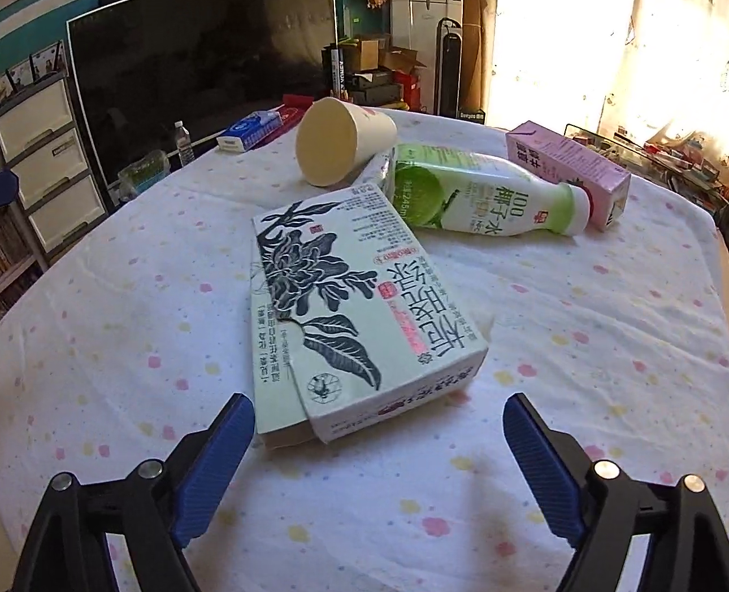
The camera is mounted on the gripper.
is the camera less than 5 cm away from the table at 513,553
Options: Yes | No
No

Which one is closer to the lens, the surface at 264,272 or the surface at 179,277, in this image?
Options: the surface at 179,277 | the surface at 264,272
the surface at 264,272

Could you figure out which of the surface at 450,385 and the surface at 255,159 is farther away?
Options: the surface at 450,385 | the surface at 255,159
the surface at 255,159

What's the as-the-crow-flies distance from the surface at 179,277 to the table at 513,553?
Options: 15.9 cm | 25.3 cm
25.3 cm

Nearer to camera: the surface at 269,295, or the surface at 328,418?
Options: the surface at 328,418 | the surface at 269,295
the surface at 328,418

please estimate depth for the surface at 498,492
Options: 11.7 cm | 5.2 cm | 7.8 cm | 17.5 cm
11.7 cm

